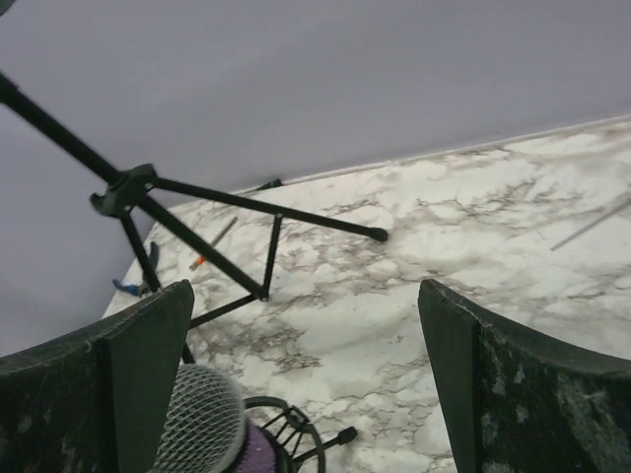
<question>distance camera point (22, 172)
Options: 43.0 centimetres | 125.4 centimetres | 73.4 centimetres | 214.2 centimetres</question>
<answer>73.4 centimetres</answer>
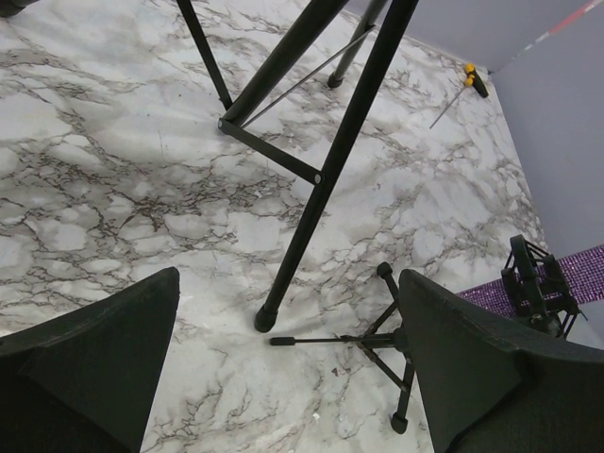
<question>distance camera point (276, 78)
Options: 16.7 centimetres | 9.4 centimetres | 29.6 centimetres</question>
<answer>29.6 centimetres</answer>
